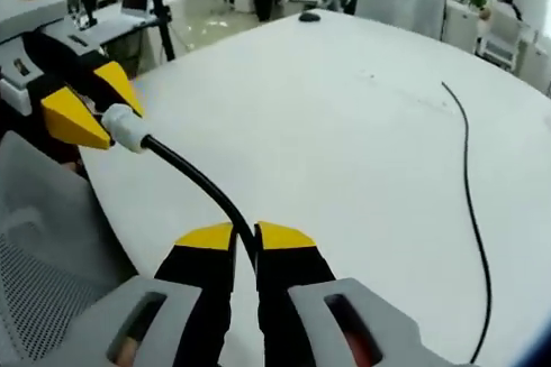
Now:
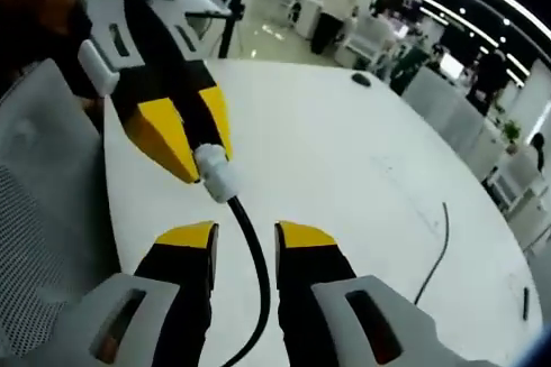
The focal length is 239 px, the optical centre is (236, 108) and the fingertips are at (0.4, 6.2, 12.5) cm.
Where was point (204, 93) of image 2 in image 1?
[98, 71]
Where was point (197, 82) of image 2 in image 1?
[92, 66]
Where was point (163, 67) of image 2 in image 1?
[60, 68]
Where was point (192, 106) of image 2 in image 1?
[91, 84]
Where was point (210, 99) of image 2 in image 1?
[105, 73]
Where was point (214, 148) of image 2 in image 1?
[114, 107]
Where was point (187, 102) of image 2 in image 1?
[85, 84]
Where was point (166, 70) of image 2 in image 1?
[63, 69]
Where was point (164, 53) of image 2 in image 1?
[59, 58]
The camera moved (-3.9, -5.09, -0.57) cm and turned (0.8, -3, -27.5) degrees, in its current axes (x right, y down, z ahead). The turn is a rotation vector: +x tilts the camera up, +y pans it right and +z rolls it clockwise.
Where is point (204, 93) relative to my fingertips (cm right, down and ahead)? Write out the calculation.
Match in image 1: (98, 71)
Lens distortion: too large to triangulate
Depth by eye ≈ 14.7 cm
Right of the camera = (x - centre x) · depth / focal length = (204 - 236) · 14.7 / 239 = -2.0 cm
Down from the camera = (y - centre y) · depth / focal length = (93 - 108) · 14.7 / 239 = -0.9 cm
Offset = (right, down, depth) - fingertips = (-2.0, -0.9, 14.7) - (0.4, 6.2, 12.5) = (-2.4, -7.1, 2.2) cm
Between the fingers? no
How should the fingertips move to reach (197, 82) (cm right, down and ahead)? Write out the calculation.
Match in image 1: (92, 66)
Lens distortion: too large to triangulate
Depth by eye ≈ 14.8 cm
Right of the camera = (x - centre x) · depth / focal length = (197 - 236) · 14.8 / 239 = -2.4 cm
Down from the camera = (y - centre y) · depth / focal length = (82 - 108) · 14.8 / 239 = -1.6 cm
Offset = (right, down, depth) - fingertips = (-2.4, -1.6, 14.8) - (0.4, 6.2, 12.5) = (-2.8, -7.8, 2.3) cm
Between the fingers? no
